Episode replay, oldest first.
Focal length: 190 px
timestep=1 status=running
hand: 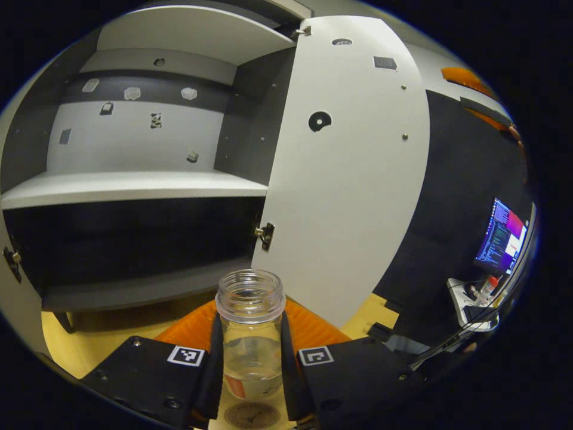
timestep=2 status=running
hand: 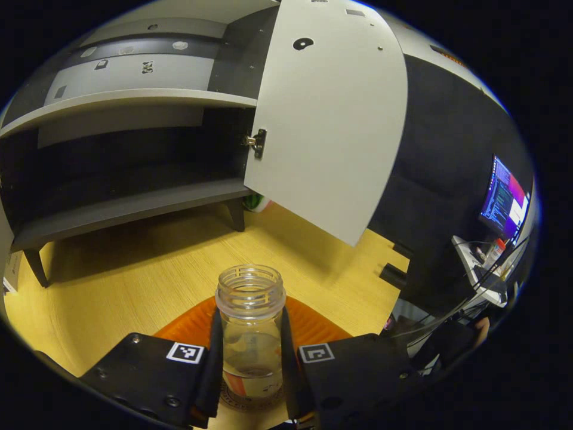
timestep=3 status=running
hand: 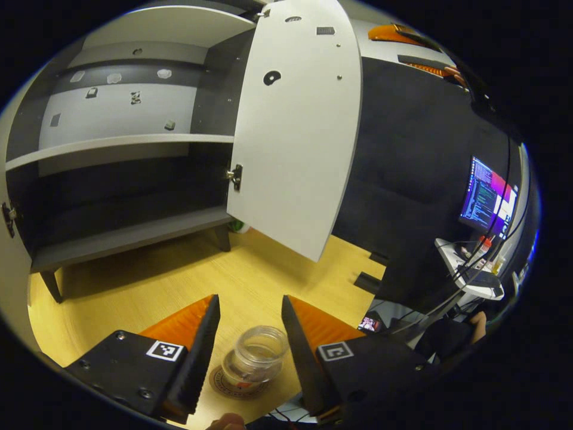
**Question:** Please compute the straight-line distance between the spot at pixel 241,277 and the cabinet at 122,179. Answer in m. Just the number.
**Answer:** 0.421

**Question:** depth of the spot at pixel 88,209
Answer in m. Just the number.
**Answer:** 0.259

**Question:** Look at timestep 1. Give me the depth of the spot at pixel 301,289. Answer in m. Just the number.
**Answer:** 0.288

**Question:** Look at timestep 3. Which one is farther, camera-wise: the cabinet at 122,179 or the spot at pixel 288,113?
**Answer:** cabinet at 122,179

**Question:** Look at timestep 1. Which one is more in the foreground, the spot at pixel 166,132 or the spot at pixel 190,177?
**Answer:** spot at pixel 190,177

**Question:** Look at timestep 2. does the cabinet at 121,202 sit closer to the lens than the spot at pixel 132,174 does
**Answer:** yep

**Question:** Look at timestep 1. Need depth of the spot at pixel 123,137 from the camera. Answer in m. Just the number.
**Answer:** 0.294

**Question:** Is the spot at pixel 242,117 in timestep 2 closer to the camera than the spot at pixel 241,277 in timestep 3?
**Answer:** yep

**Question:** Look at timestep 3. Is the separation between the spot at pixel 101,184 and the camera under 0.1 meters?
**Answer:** nope

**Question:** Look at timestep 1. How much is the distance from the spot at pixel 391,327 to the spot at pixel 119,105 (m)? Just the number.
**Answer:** 0.975

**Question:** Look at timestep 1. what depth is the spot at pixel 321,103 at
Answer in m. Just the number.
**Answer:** 0.256

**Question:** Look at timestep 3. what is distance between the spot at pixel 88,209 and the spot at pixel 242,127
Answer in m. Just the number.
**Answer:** 0.417

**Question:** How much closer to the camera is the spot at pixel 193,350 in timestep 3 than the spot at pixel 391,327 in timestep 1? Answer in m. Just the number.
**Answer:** 0.336

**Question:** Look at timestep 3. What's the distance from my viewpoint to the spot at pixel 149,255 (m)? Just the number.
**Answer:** 0.356

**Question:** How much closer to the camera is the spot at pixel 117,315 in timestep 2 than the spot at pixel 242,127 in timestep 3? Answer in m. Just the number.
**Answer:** 0.170

